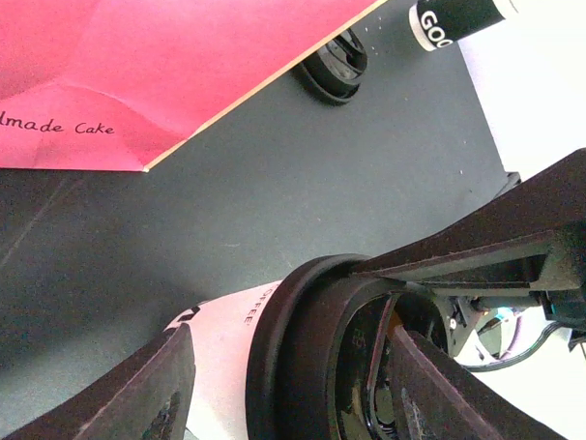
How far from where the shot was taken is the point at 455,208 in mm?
448

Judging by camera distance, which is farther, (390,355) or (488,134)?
(488,134)

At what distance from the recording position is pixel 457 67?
1.801 feet

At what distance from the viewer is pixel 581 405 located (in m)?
0.610

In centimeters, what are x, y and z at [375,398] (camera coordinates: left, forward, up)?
(-2.5, 11.3, -5.3)

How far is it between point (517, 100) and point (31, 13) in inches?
26.30

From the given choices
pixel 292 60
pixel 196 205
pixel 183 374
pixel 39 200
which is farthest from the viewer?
pixel 196 205

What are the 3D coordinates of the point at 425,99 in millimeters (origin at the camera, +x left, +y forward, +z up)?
(-160, 456, 146)

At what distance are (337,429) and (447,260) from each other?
2.13 inches

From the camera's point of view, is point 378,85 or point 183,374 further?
point 378,85

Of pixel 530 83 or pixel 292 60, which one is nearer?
pixel 292 60

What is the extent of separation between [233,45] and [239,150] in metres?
0.134

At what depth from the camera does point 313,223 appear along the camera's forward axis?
282 mm

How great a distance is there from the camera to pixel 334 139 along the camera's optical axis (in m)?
0.319

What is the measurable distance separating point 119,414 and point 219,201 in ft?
0.576

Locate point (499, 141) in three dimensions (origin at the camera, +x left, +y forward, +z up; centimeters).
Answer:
(-34.2, 62.5, 13.0)

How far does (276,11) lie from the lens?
10.4cm

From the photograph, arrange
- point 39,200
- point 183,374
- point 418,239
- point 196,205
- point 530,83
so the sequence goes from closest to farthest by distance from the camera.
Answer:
point 183,374
point 39,200
point 196,205
point 418,239
point 530,83

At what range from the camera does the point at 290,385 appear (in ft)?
0.330

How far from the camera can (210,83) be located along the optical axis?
5.22 inches

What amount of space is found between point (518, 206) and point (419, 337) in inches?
1.73

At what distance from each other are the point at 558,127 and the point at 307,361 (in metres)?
0.649

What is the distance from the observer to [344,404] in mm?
103
